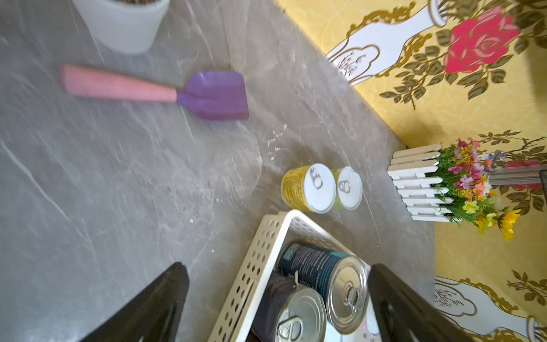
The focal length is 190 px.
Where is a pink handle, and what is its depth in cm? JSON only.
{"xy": [86, 82], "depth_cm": 18.8}
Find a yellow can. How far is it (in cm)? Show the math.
Location: (308, 184)
Opposite edges: (281, 188), (336, 188)
Apparent span = 336 − 281 = 55 px
Actual span ≈ 9.5 cm
Depth = focal length × actual span / apparent span = 190 × 9.5 / 55 = 32.8 cm
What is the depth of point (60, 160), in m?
0.192
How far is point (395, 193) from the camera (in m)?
0.580
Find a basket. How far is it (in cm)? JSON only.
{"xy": [283, 227], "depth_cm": 23.8}
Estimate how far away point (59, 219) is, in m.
0.187
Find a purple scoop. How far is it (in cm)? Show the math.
Location: (213, 95)
Opposite edges: (176, 95), (246, 95)
Apparent span = 246 − 176 = 70 px
Actual span ≈ 9.7 cm
Depth = focal length × actual span / apparent span = 190 × 9.7 / 70 = 26.3 cm
